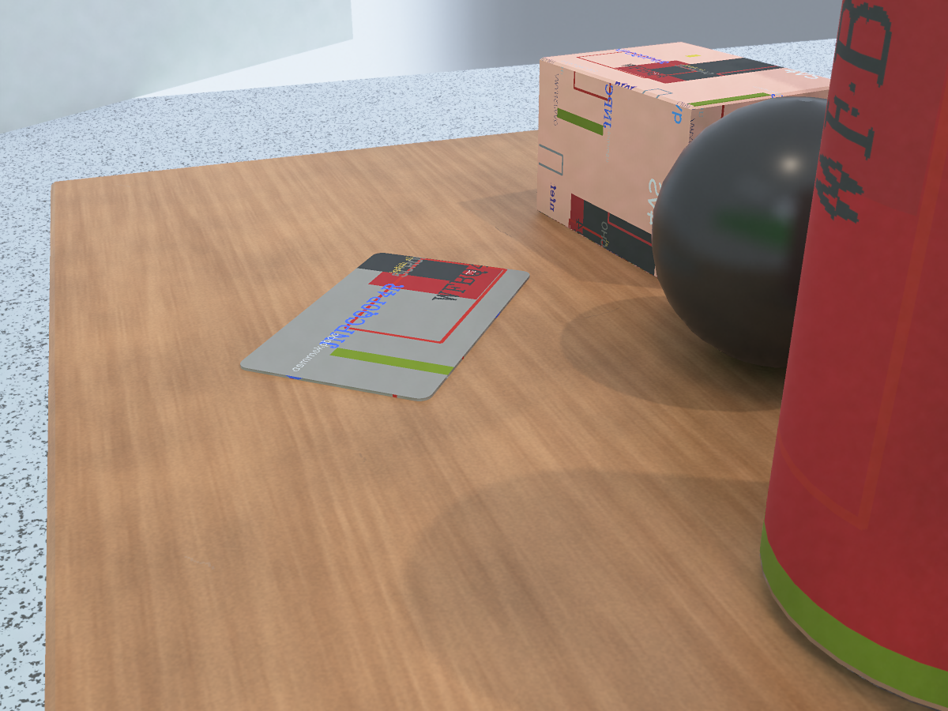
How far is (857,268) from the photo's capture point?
0.138 m

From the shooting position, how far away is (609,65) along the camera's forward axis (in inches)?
12.95

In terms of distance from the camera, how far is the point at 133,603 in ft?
0.591

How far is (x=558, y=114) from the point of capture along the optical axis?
341mm

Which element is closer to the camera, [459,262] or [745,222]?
[745,222]

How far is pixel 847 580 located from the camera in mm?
154

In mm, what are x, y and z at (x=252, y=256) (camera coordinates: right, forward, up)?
(-73, 331, 33)

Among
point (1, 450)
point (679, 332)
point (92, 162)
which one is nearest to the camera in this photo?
point (679, 332)

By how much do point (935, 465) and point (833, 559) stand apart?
26 mm

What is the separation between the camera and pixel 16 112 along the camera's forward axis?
3.915m

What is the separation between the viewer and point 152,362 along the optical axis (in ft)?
0.867

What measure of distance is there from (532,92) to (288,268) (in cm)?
426.7

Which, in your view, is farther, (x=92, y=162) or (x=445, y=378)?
(x=92, y=162)

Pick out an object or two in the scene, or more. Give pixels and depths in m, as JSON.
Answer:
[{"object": "card", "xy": [390, 326], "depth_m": 0.280}]

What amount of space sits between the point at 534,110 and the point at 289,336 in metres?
3.989

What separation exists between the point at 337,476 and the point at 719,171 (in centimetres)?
11.0

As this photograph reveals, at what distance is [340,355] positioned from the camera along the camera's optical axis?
26.5 centimetres

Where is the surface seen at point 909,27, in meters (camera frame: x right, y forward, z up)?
(0.053, 0.122, 0.040)
